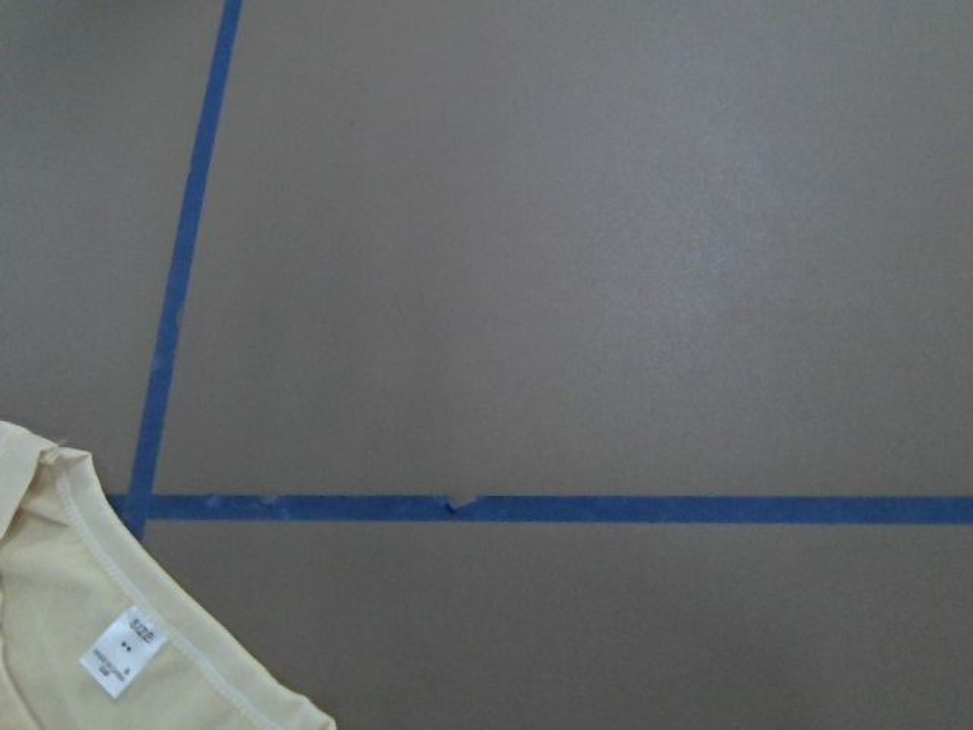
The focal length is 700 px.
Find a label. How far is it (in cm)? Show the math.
Location: (129, 642)
Endpoints: (103, 632), (141, 669)
Size in pixels = √((141 − 103)² + (669 − 632)²) = 53 px
Real size ≈ 2.0 cm
Depth = focal length × real size / size in pixels = 700 × 2.0 / 53 = 26.4 cm
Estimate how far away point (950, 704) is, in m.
0.231
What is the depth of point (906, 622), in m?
0.241
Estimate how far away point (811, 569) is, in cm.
25.0
